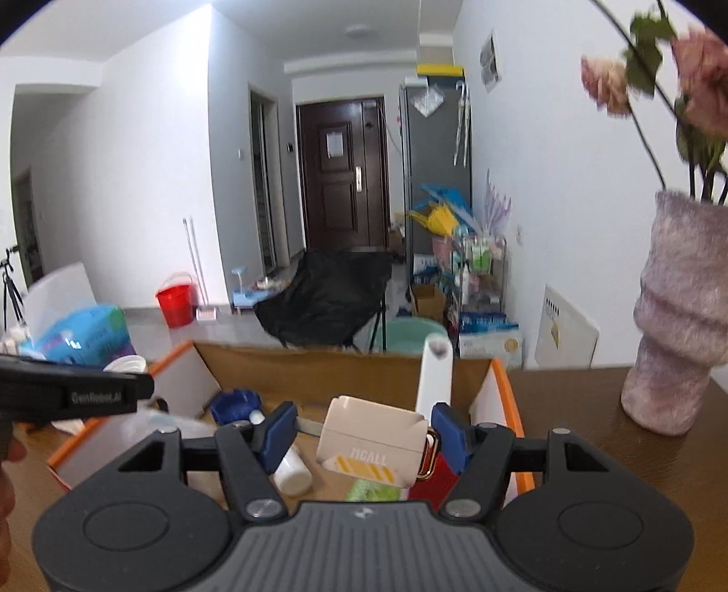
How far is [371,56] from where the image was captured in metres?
3.128

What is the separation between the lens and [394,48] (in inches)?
117.21

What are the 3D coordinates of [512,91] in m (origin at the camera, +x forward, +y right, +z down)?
(1.253, 0.723, -1.171)

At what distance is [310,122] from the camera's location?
12.529 ft

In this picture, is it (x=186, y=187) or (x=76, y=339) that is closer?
(x=76, y=339)

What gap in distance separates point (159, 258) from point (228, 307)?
794mm

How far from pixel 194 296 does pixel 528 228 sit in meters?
2.515

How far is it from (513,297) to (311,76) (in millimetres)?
3941

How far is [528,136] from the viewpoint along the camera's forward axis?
1.193 meters

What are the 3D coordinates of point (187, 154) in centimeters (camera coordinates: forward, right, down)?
(209.3, -136.9, -134.5)

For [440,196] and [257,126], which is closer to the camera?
[440,196]

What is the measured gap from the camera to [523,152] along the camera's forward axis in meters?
1.292

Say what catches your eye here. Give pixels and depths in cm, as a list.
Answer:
- white bottle (291,472): 23.4 cm
- cream MCALL box (373,444): 12.2 cm

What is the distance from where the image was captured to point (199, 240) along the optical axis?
2.399 metres

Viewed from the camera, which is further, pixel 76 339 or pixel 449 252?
pixel 449 252

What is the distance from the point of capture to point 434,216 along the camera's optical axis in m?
2.316

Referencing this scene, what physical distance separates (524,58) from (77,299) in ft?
5.534

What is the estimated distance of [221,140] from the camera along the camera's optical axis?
7.368 feet
